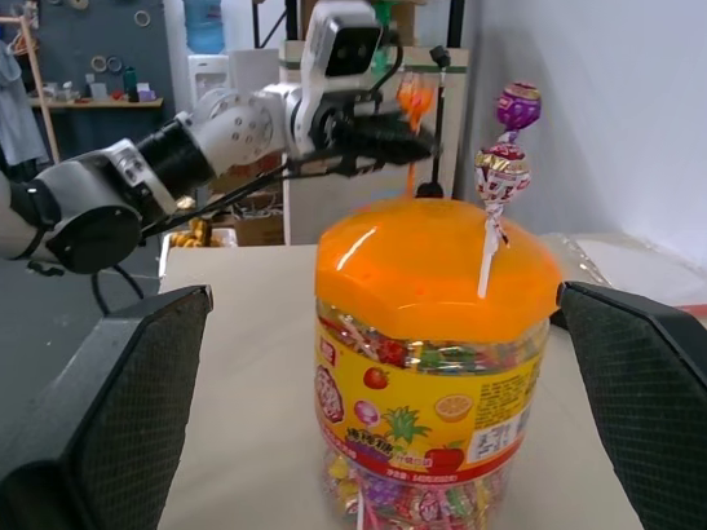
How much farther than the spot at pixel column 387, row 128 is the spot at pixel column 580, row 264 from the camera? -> roughly 39.0 cm
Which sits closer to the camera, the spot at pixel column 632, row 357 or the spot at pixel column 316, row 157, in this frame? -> the spot at pixel column 632, row 357
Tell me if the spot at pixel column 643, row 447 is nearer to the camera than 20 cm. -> yes
